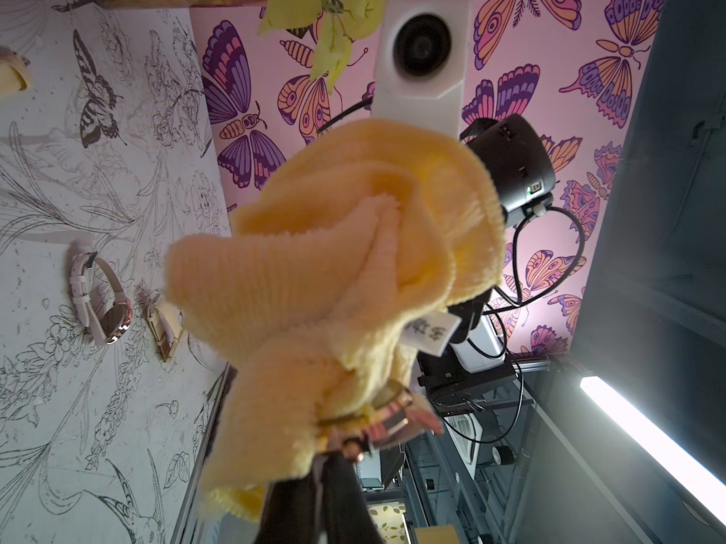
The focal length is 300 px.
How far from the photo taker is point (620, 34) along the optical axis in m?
0.671

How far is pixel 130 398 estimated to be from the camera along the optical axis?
0.257 metres

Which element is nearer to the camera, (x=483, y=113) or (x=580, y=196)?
(x=483, y=113)

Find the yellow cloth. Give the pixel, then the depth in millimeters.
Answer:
(322, 264), 73 millimeters

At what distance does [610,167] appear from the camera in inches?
31.15

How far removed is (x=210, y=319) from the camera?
6.9 cm

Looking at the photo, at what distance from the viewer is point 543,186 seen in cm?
23.2

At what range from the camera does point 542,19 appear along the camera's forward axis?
0.635 metres

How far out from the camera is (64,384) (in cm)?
18.5

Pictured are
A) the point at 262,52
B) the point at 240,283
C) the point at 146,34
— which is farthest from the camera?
the point at 262,52

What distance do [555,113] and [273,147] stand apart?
0.611m

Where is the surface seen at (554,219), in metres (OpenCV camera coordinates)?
(0.463, -0.123, 0.825)

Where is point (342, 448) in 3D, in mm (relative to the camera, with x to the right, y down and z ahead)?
(-6, 41, 76)

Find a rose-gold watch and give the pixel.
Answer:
[388, 420]

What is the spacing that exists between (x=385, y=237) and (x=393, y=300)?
0.016 metres

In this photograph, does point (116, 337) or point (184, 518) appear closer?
point (116, 337)

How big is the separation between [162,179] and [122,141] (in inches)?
3.16

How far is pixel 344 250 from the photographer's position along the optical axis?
0.245ft

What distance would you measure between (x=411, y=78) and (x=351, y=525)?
14.1 centimetres
